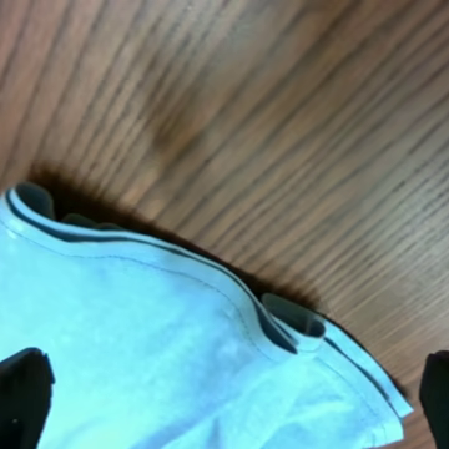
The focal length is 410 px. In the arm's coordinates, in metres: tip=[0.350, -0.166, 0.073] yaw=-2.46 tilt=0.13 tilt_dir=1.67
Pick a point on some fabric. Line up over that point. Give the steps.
Fabric: pixel (198, 366)
Spot straight below the gripper: (250, 210)
Error right in the image ≈ -0.024 m
Error up in the image ≈ -0.087 m
Image right, in the arm's axes = (cos(yaw), sin(yaw)) = (cos(-2.46), sin(-2.46)) = (-0.777, -0.630)
Image up, in the arm's axes = (-sin(yaw), cos(yaw)) = (0.630, -0.777)
Move = error right * image right + error up * image up = -0.024 * (-0.777, -0.630) + (-0.087) * (0.630, -0.777) = (-0.036, 0.083) m
New position = tip + move = (0.350, -0.166) + (-0.036, 0.083) = (0.314, -0.083) m
Length of the move = sqrt((-0.036)^2 + 0.083^2) = 0.090 m
Lined up to begin with (within 0.02 m)? 0.090 >= 0.02, so no
